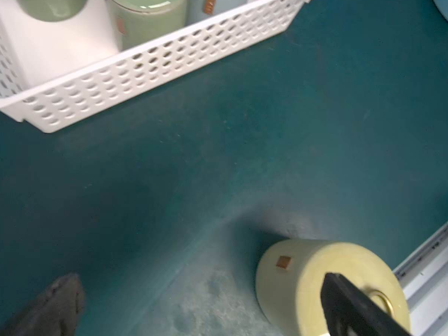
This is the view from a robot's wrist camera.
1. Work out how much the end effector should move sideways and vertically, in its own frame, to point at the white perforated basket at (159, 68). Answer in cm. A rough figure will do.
Go 4cm left and 3cm up.
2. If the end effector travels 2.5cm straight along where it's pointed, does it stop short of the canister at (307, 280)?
yes
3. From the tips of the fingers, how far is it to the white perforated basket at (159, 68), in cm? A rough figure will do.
19cm from the fingertips.
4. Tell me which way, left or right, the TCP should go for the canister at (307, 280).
From what I can see, right.
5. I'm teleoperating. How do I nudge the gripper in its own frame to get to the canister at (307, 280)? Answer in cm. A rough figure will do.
Move the gripper 7cm right, 6cm down and 4cm forward.
